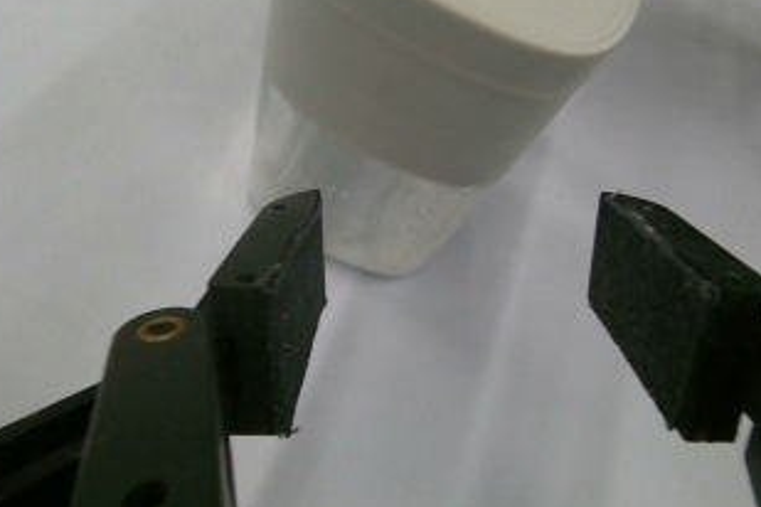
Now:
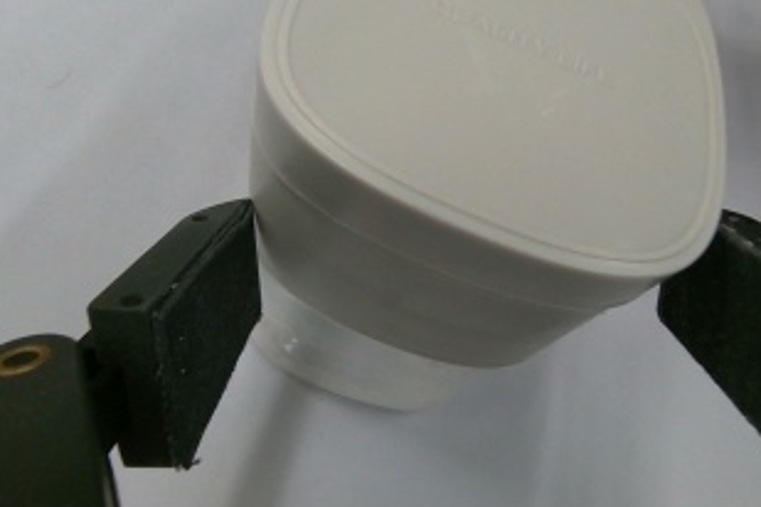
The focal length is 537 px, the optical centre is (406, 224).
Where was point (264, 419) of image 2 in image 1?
hidden
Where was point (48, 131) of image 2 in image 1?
[86, 17]
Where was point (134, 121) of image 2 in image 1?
[163, 19]
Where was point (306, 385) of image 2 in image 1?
hidden
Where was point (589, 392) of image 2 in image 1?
[548, 290]
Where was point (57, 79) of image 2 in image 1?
out of view
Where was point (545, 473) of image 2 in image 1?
[502, 349]
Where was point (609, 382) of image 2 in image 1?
[567, 285]
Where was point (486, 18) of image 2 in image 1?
out of view
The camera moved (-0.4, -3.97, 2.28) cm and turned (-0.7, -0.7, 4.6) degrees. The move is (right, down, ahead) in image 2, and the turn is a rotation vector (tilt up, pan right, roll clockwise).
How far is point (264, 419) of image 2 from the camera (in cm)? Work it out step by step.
Match in image 1: hidden, so can't triangulate
Depth ≈ 15.5 cm
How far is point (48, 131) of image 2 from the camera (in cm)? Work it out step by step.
Match in image 1: (86, 17)
Lens distortion: small
Without the rotation = (86, 17) rotated by (0.7, 0.7, -4.6) degrees = (78, 37)
Disparity in y = 37 − 131 = -94 px
Pixels from centre = 37 − 224 = -187 px
Depth = (focal length × move down − pixels from centre × move ahead) ÷ disparity = (537 × (-3.97) − (-187) × 2.28) ÷ (-94) = (-2131.89 − (-426.36)) ÷ (-94) = -1705.53 ÷ (-94) = 18.1 cm
